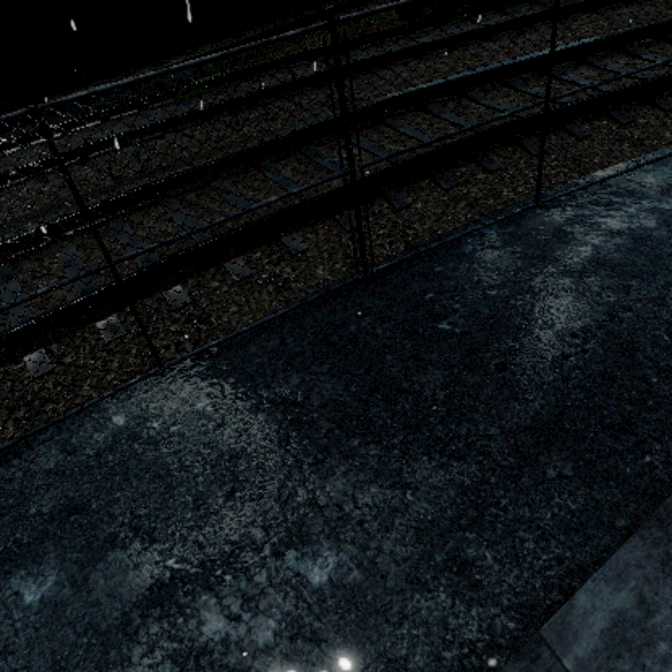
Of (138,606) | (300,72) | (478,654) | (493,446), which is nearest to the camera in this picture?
(478,654)

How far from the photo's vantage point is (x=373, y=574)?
2.78 metres

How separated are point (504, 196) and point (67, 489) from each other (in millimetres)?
4922

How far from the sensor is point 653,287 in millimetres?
4222

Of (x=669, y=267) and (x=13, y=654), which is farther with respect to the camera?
(x=669, y=267)

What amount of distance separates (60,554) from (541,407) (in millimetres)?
3164

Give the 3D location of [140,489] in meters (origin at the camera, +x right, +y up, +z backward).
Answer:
(-1.30, -1.01, -3.38)

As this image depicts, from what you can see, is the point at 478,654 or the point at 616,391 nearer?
the point at 478,654

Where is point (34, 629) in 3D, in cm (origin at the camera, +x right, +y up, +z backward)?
(-164, -159, -276)

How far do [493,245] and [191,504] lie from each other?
3.53 m

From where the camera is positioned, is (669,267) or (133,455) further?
(669,267)

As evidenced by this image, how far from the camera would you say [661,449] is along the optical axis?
10.5ft

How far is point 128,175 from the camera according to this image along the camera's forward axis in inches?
315

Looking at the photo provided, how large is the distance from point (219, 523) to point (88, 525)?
872 millimetres

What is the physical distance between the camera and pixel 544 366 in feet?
12.2

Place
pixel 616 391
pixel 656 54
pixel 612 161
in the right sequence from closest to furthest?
pixel 616 391, pixel 612 161, pixel 656 54

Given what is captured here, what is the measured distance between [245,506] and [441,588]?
122 cm

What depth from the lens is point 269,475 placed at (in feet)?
10.9

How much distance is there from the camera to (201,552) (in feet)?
9.75

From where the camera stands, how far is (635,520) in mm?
2900

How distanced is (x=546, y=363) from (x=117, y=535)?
3072 millimetres

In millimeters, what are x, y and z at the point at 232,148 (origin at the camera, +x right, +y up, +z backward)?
(-1688, 3029, -8306)

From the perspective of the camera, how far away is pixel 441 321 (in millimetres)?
4232
